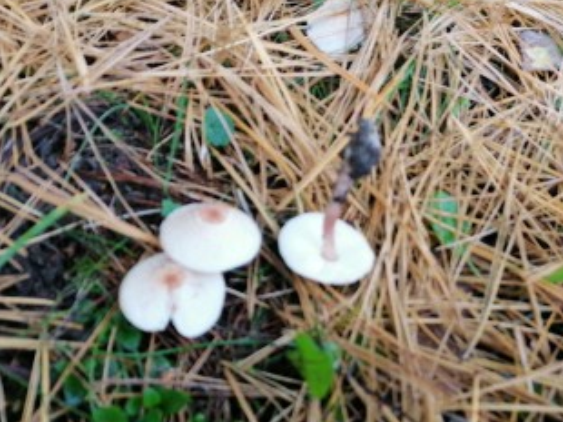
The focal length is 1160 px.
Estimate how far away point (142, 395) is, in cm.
33.6
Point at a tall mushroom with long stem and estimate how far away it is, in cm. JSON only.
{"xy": [331, 233], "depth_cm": 35.1}
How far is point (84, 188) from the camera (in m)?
0.368
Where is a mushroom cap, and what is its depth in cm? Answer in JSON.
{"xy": [171, 297], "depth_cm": 33.8}
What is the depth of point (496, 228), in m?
0.381
